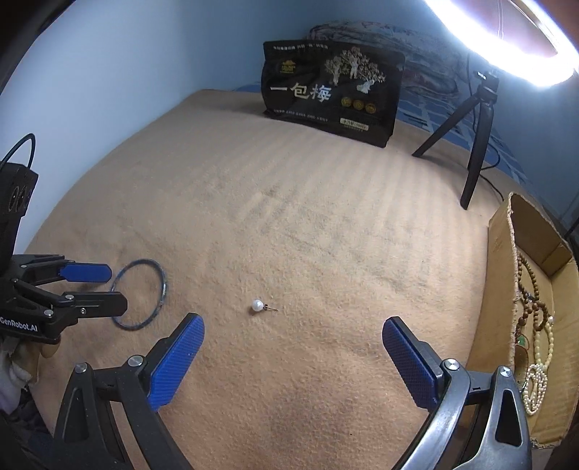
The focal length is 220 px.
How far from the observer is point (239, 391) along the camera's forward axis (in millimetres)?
125

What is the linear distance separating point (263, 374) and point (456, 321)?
16.3 centimetres

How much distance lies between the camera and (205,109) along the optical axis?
0.408 m

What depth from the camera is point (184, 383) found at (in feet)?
0.410

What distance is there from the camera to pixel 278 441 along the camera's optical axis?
4.12 inches

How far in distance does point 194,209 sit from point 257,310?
0.443 ft

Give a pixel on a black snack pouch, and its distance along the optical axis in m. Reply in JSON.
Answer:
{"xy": [331, 92], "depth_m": 0.286}

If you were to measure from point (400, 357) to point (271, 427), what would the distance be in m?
0.095

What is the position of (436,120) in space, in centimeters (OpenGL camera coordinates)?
(42.6, 38.4, -46.8)

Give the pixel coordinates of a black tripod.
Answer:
(477, 145)

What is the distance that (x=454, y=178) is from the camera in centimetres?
27.1

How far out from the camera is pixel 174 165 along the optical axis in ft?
0.905

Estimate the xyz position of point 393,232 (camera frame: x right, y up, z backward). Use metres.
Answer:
(0.100, 0.018, -0.202)

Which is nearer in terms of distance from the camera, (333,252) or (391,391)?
(391,391)

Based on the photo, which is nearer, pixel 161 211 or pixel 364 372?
pixel 364 372

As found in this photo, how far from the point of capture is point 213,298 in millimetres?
165

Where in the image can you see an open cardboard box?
(499, 253)

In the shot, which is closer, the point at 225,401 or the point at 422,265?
the point at 225,401

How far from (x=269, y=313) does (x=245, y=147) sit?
0.244 metres

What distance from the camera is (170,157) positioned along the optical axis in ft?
0.951
